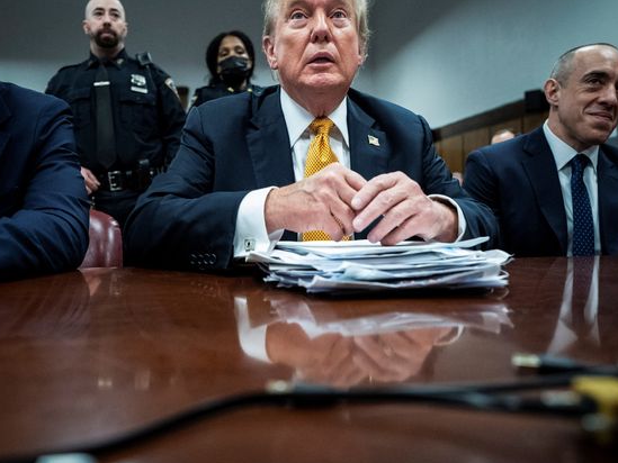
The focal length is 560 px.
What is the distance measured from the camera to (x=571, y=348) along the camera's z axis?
466 millimetres

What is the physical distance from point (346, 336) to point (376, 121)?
1.11 metres

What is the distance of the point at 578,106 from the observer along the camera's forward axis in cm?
230

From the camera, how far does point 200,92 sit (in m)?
3.48

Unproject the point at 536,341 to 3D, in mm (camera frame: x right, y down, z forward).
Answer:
(197, 95, 494)

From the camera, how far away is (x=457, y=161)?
5.97 meters

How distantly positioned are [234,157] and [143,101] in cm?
219

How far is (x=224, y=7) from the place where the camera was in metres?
7.39

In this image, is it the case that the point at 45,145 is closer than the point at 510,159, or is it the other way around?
the point at 45,145

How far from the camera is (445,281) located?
2.44ft

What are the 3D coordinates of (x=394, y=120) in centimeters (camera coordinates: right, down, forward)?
(23, -30, 151)

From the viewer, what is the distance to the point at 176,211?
3.64ft

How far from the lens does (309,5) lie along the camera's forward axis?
1.48 metres

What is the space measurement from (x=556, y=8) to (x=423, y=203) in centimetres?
393

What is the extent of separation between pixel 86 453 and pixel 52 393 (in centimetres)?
10

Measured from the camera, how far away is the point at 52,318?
1.99 ft

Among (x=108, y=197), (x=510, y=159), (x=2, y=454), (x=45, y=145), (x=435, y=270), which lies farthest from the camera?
(x=108, y=197)

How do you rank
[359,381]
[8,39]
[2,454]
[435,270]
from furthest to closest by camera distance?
[8,39] → [435,270] → [359,381] → [2,454]

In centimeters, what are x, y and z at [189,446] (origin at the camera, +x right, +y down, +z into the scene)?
(-6, 11, 27)

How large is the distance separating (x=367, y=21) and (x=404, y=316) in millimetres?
1264

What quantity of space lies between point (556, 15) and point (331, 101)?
11.4 ft

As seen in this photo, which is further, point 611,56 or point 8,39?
point 8,39
